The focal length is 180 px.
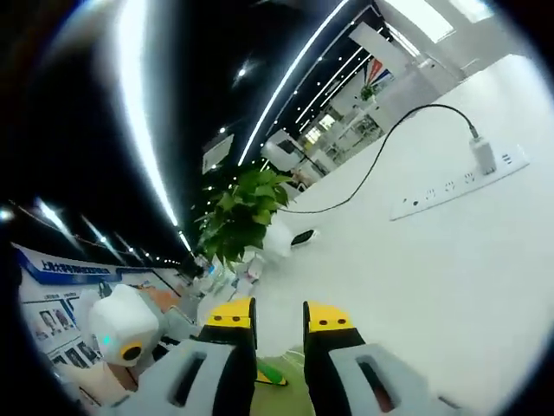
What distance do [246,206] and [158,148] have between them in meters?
3.10

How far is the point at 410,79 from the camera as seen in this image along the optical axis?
2.595 ft

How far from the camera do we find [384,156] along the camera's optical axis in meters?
0.57

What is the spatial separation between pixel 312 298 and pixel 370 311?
0.15 metres

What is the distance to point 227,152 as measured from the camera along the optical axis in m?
4.24

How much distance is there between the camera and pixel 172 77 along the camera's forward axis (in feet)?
5.11

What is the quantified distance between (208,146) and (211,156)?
261 mm

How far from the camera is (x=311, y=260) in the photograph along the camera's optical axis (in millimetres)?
461

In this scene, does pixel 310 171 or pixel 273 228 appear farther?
pixel 310 171

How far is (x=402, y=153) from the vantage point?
0.45 m

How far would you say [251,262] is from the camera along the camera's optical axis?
70.5cm

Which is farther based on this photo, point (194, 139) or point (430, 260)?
point (194, 139)

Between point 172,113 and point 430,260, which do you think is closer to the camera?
point 430,260

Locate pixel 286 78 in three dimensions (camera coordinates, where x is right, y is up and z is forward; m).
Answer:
(-0.034, 3.101, 3.356)

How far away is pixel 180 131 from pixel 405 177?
3.44 meters

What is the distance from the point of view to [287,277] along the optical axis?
0.49 meters

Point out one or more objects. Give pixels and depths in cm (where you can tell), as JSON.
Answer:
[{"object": "white power strip", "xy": [460, 186]}, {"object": "leafy plant", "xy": [238, 217], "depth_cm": 52.4}]

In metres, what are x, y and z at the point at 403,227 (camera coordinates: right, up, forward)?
(0.195, -0.022, 0.263)
